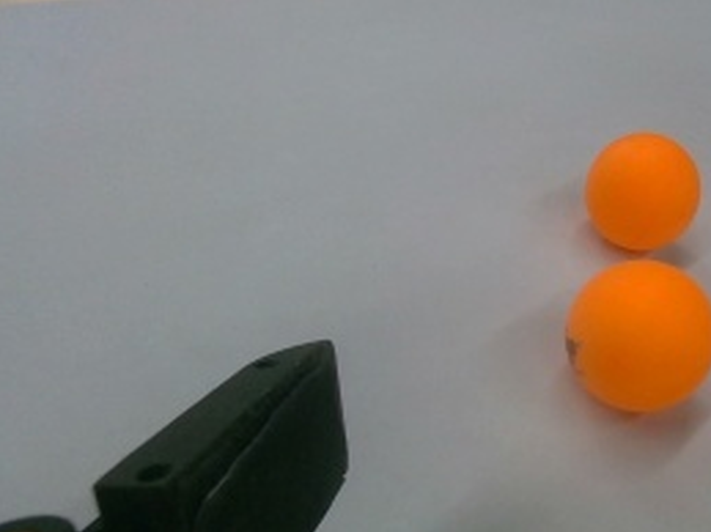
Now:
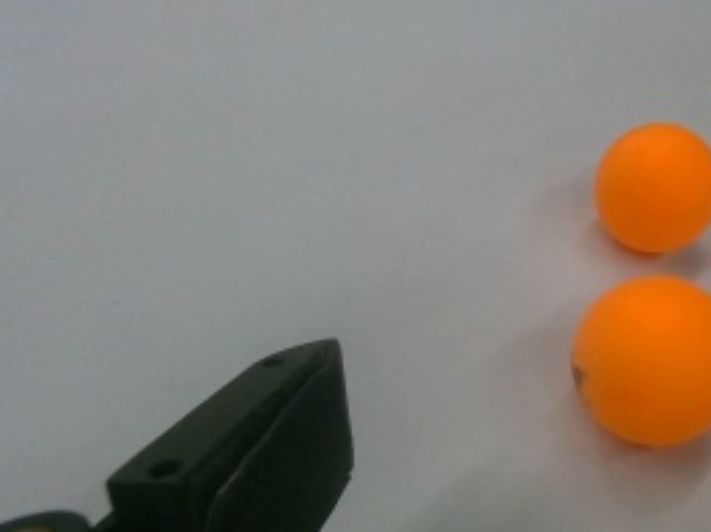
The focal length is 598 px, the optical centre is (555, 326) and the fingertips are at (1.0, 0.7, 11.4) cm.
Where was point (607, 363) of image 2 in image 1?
[598, 335]
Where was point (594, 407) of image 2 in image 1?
[586, 375]
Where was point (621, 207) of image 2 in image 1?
[609, 208]
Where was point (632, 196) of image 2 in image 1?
[619, 198]
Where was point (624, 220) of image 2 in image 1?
[612, 220]
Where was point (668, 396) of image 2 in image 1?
[653, 362]
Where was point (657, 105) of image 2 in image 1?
[642, 123]
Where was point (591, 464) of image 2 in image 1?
[584, 433]
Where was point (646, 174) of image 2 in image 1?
[632, 176]
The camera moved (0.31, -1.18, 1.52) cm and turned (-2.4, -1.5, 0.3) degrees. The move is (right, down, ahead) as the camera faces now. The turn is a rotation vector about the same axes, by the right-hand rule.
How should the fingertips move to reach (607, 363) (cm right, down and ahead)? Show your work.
Same point in image 1: (598, 335)
Lens distortion: small
Corrected for the turn = (598, 335) rotated by (2.4, 1.5, -0.3) degrees = (614, 310)
Shift in y = 310 - 363 = -53 px
Pixels from centre = 310 - 326 = -16 px
Depth = (focal length * move down - pixels from centre * move ahead) / shift = (598 * (-1.18) - (-16) * 1.52) / (-53) = (-705.64 - (-24.32)) / (-53) = -681.32 / (-53) = 12.9 cm
Right of the camera = (x - centre x) * depth / focal length = (607 - 555) * 12.9 / 598 = 1.1 cm
Down from the camera = (y - centre y) * depth / focal length = (363 - 326) * 12.9 / 598 = 0.8 cm
From the fingertips = (right, down, depth) - fingertips = (1.1, 0.8, 12.9) - (1.0, 0.7, 11.4) = (0.1, 0.1, 1.5) cm
Would the fingertips close on that exact spot? maybe
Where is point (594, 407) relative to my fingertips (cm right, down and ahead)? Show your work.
Same point in image 1: (586, 375)
Lens distortion: small
Corrected for the turn = (586, 375) rotated by (2.4, 1.5, -0.3) degrees = (602, 350)
Shift in y = 350 - 407 = -57 px
Pixels from centre = 350 - 326 = 24 px
Depth = (focal length * move down - pixels from centre * move ahead) / shift = (598 * (-1.18) - 24 * 1.52) / (-57) = (-705.64 - 36.48) / (-57) = -742.12 / (-57) = 13.0 cm
Right of the camera = (x - centre x) * depth / focal length = (594 - 555) * 13.0 / 598 = 0.8 cm
Down from the camera = (y - centre y) * depth / focal length = (407 - 326) * 13.0 / 598 = 1.8 cm
From the fingertips = (right, down, depth) - fingertips = (0.8, 1.8, 13.0) - (1.0, 0.7, 11.4) = (-0.2, 1.1, 1.6) cm
Would the fingertips close on that exact spot? maybe
